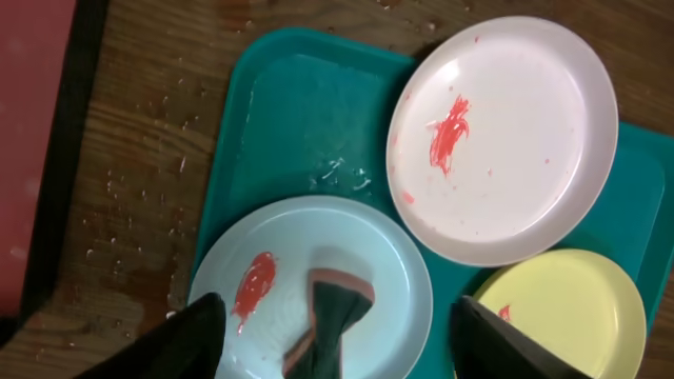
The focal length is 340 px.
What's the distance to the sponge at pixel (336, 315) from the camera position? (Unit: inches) Approximately 9.8 in.
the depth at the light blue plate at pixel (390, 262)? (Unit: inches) About 11.0 in from the camera.
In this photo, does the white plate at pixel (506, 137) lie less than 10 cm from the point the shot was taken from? no
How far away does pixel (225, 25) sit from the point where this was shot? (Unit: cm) Around 24.4 cm.
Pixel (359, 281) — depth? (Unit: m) It's about 0.273 m away.
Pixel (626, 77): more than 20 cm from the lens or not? yes
